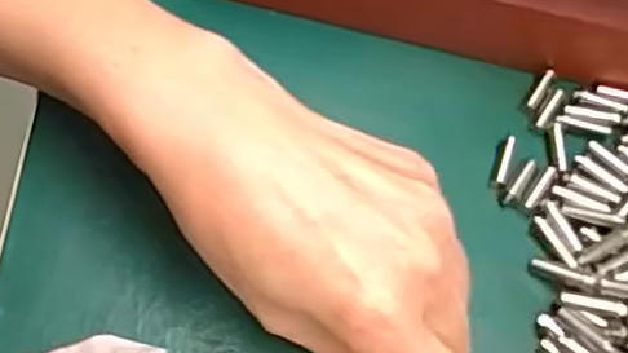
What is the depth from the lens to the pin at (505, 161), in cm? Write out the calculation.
Edges: (510, 134), (498, 189)
Actual size across the view ≈ 2.1 cm
Apparent size = sqrt((510 - 498)^2 + (189 - 134)^2) = 56 px
Focal length ≈ 790 px
Depth = focal length * actual size / apparent size = 790 * 2.1 / 56 = 29.6 cm
